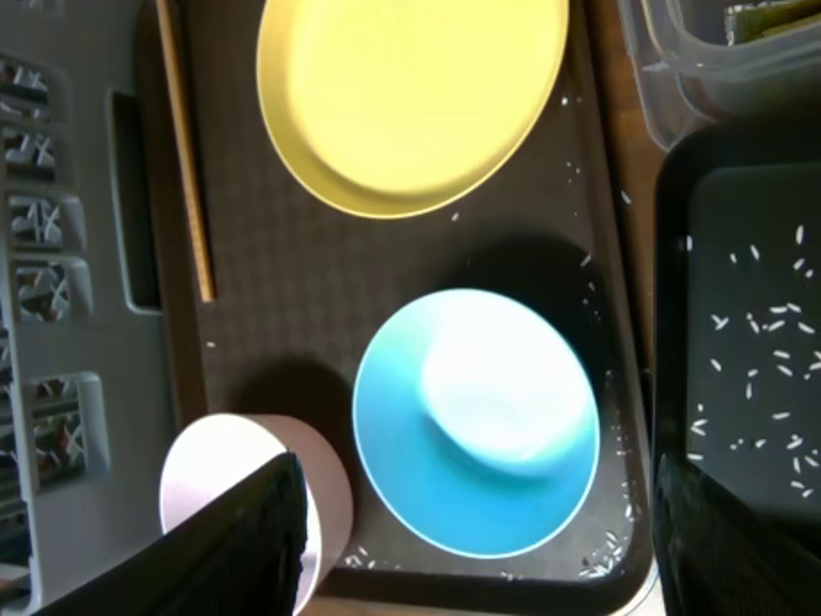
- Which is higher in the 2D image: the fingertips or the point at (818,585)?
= the fingertips
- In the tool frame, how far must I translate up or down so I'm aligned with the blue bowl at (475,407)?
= 10.8 cm down
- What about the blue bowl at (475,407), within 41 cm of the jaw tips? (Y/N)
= Y
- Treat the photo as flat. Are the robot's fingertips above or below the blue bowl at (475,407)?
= below
